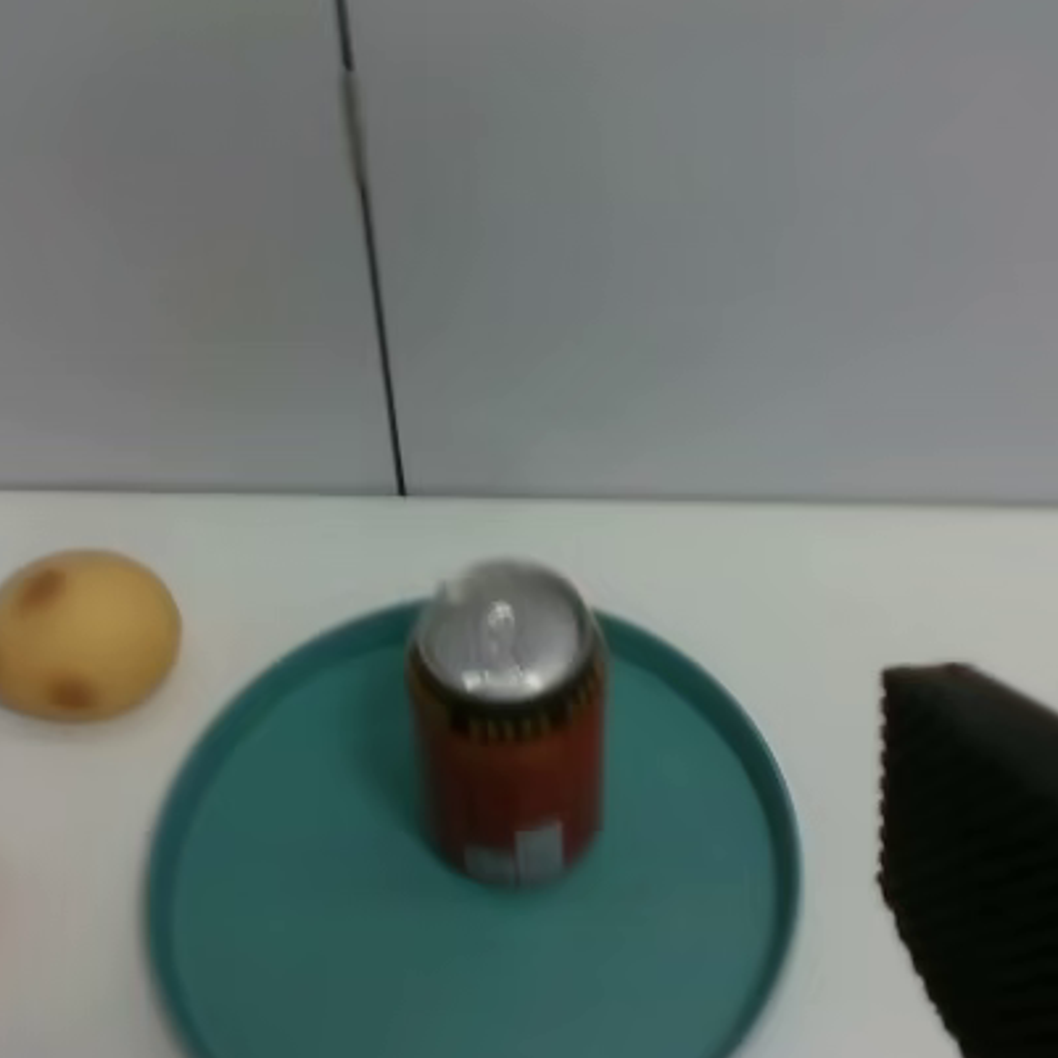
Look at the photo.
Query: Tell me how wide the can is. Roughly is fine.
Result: 2 in
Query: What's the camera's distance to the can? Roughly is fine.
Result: 18 in
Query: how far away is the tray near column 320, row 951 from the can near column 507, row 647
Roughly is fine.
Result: 5 in
